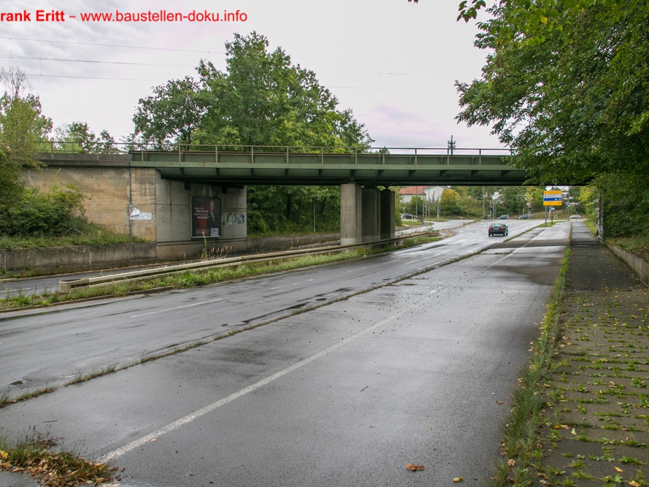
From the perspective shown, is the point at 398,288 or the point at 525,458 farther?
the point at 398,288

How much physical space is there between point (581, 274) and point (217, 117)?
3745 centimetres

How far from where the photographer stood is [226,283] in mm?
19046

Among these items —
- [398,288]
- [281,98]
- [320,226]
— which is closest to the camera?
[398,288]

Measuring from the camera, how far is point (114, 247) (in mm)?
28014

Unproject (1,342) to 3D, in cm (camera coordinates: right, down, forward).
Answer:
(-602, 184, 911)

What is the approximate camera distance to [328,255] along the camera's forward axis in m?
30.2

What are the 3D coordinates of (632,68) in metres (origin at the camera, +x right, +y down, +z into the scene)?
(7.11, -4.04, 11.22)

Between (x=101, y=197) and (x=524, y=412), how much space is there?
30.4 m

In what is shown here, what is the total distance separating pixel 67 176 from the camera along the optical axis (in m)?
30.2

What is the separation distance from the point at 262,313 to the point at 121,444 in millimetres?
7128

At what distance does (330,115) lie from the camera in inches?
2032

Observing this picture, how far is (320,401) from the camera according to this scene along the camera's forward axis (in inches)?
219

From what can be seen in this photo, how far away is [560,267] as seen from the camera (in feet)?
70.5

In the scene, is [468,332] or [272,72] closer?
[468,332]

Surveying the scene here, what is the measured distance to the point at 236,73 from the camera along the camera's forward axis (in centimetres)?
4491

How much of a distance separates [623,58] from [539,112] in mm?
10019

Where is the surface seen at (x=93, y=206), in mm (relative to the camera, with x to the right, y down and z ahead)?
(-14305, -2310, 30304)

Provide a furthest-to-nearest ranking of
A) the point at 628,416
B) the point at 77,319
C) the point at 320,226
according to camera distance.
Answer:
the point at 320,226, the point at 77,319, the point at 628,416

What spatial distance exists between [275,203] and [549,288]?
39.5 m

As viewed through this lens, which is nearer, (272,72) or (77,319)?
(77,319)

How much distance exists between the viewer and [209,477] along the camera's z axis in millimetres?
3843

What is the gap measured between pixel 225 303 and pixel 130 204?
20.1 m
